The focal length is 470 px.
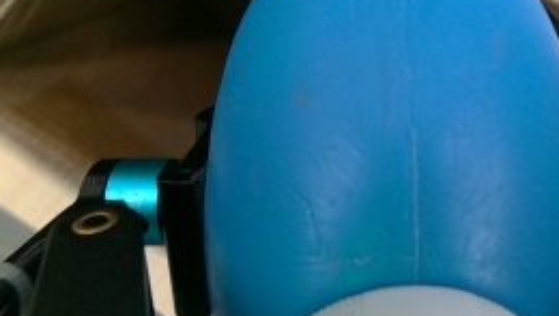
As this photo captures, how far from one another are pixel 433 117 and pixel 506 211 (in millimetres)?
17

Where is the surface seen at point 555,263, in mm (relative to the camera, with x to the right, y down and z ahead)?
(41, 16, 66)

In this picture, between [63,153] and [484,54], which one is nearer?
[484,54]

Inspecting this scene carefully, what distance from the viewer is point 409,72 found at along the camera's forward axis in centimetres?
6.8

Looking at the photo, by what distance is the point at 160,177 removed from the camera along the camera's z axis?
8.5cm

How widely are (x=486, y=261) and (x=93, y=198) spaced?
2.54 inches

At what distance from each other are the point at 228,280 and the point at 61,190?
1.62 inches

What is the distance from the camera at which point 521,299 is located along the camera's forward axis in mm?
64

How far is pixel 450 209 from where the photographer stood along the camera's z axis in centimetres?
6.5

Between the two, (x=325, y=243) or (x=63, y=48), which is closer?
(x=325, y=243)

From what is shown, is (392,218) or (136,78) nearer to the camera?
(392,218)

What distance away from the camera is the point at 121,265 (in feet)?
0.220

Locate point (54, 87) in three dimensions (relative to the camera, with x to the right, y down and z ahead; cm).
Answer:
(-5.5, -1.8, 12.2)

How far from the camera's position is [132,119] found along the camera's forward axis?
135 millimetres

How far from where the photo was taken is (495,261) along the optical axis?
0.064m

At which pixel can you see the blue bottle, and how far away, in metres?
(396, 158), 0.066 metres

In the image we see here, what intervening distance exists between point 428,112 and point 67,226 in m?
0.057

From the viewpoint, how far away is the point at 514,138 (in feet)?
0.216
